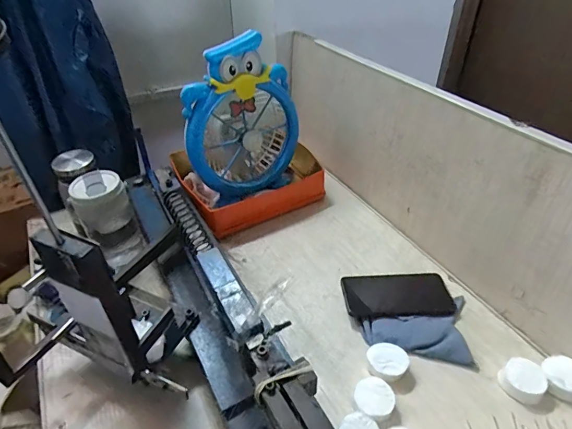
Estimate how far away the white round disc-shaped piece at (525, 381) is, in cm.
49.9
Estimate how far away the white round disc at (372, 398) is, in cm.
48.8
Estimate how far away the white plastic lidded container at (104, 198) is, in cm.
65.0
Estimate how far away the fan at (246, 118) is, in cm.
77.2
